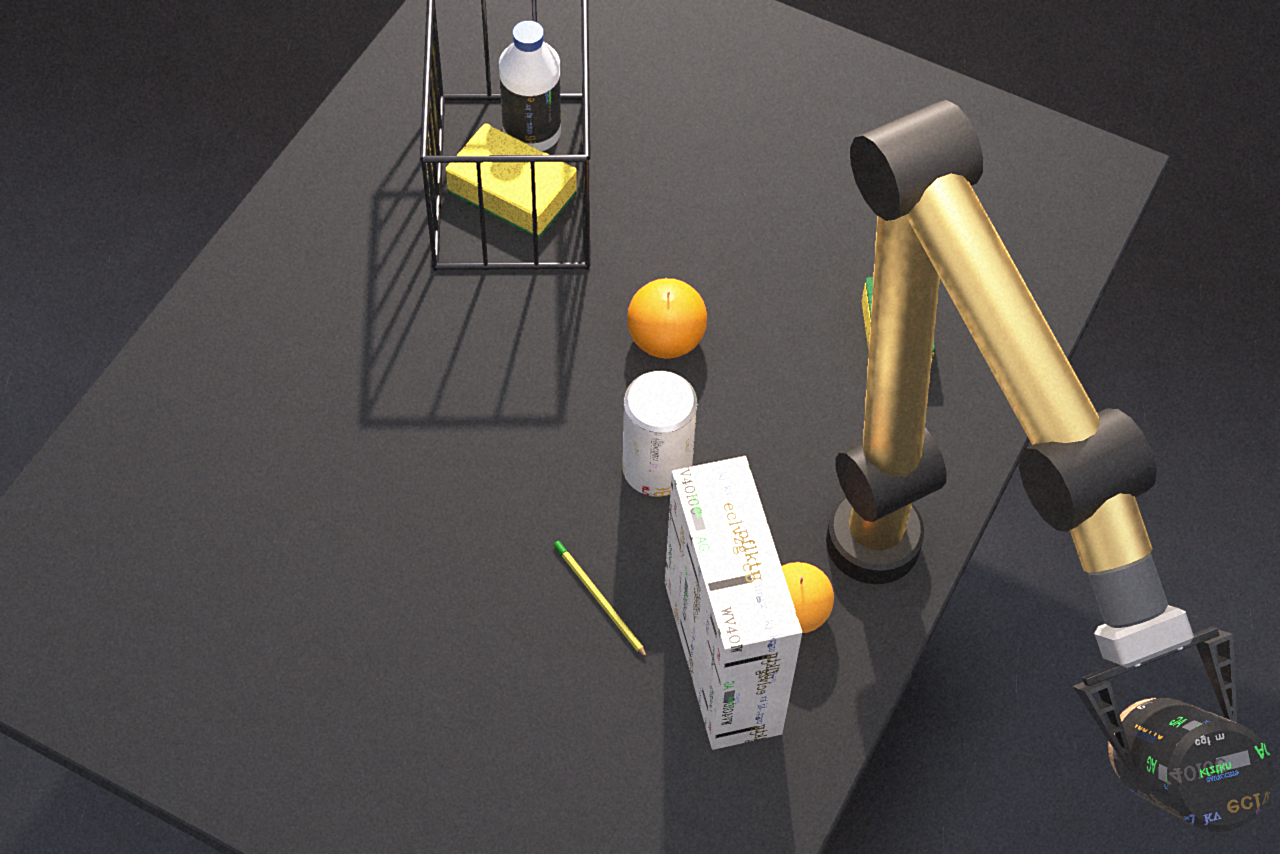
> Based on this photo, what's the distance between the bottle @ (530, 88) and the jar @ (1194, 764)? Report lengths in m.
0.99
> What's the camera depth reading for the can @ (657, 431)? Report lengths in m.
1.80
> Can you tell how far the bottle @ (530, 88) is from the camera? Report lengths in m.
2.04
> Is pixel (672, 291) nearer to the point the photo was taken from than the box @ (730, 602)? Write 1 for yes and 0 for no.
0
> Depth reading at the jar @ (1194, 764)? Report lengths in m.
1.42
